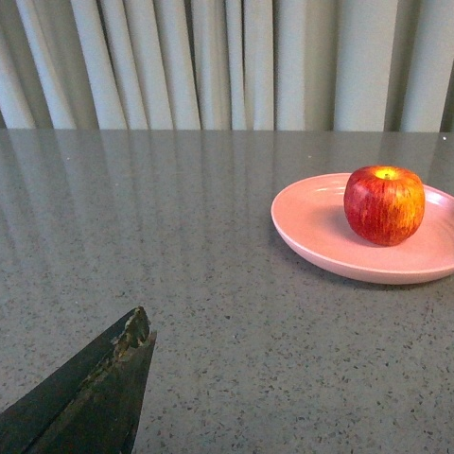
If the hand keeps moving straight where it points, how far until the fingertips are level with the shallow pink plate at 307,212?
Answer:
That'd be 11 in.
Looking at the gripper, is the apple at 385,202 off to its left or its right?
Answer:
Right, judging by the image.
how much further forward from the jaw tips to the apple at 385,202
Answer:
Roughly 8 in ahead of the tips.
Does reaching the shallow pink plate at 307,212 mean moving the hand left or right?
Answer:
Going by the photo, right.
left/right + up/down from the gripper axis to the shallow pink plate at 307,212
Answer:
It's 1 in to the right and 4 in down.
